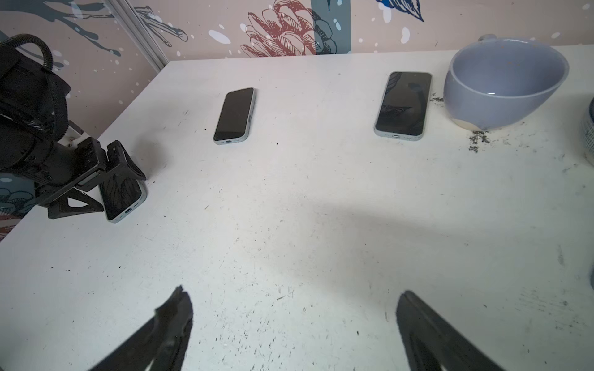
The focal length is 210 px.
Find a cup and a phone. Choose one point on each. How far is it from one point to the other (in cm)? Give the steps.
Cup: at (506, 75), depth ≈ 30.3 cm
Phone: at (401, 117), depth ≈ 34.6 cm
Offset in the image plane ≈ 13.9 cm
Depth offset = 34.6 - 30.3 = 4.3 cm
Total distance = √(offset in the image plane² + depth offset²) = √(13.9² + 4.3²) = 14.5 cm
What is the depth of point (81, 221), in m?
0.404
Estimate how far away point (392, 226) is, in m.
0.271
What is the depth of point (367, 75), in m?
0.434
